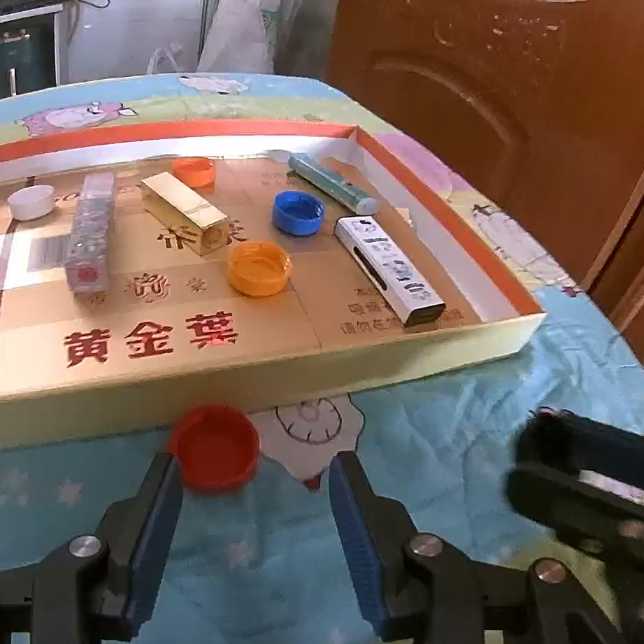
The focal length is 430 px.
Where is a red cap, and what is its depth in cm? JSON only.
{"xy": [215, 449], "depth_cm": 14.5}
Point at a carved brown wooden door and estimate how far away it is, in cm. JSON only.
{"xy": [529, 46], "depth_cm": 41.9}
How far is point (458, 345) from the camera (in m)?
0.17
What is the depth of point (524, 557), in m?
0.13
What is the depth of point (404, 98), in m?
0.71
